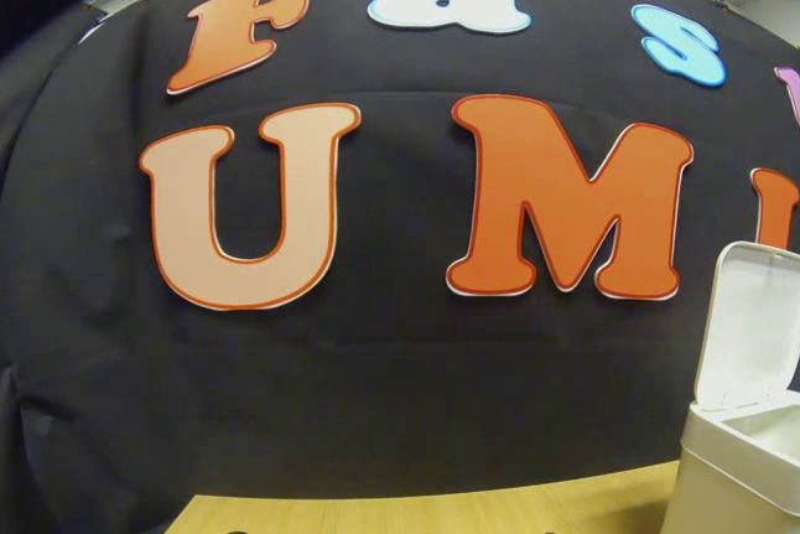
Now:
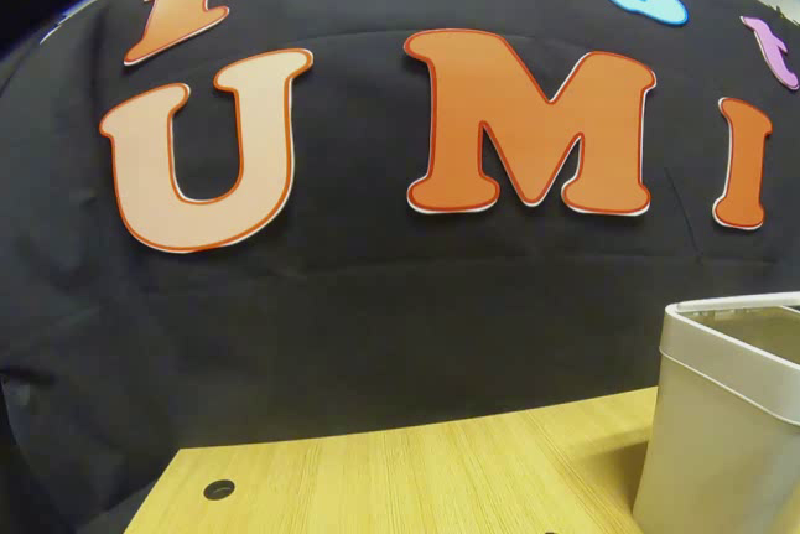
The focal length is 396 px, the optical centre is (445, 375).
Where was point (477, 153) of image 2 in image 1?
[517, 235]
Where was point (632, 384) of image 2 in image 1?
[647, 462]
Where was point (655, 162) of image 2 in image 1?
[685, 243]
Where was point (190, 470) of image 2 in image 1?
[205, 517]
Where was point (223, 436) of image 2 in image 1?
[241, 489]
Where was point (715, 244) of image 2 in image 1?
hidden
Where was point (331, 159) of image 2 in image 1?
[373, 230]
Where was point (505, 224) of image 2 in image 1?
[539, 308]
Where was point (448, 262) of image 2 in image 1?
[481, 341]
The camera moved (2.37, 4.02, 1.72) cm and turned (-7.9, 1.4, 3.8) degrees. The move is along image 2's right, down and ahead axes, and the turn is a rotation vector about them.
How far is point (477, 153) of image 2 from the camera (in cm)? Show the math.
In image 1: (517, 235)
Lens distortion: too large to triangulate
Estimated depth ≈ 40.9 cm
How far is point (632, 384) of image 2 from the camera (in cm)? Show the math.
In image 1: (647, 462)
Lens distortion: too large to triangulate
Estimated depth ≈ 62.6 cm
